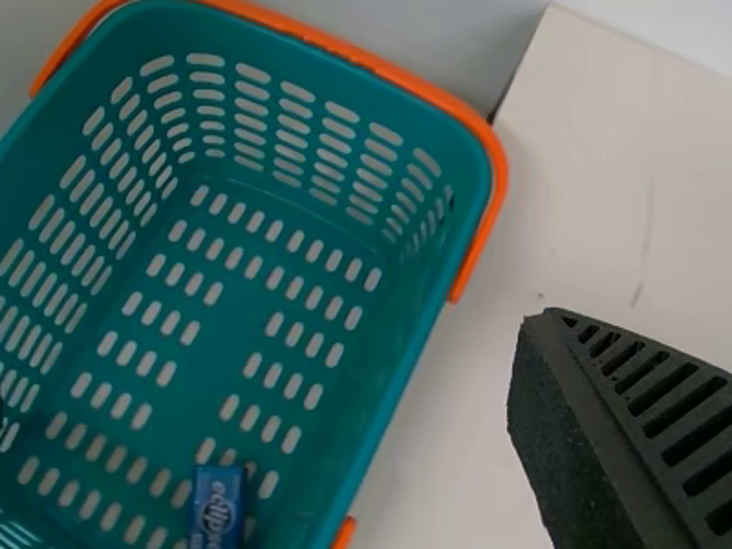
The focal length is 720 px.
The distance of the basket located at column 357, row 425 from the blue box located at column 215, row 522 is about 0.178 metres.
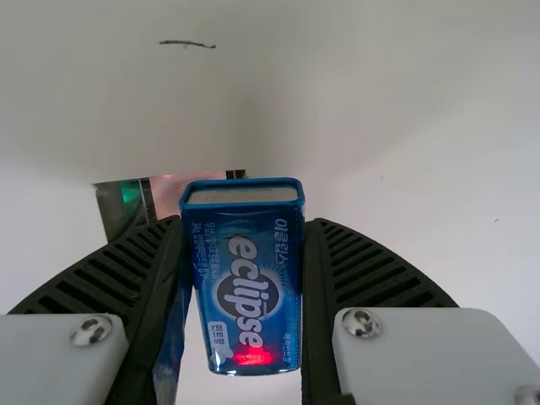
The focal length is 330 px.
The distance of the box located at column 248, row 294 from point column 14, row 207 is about 0.112 metres.
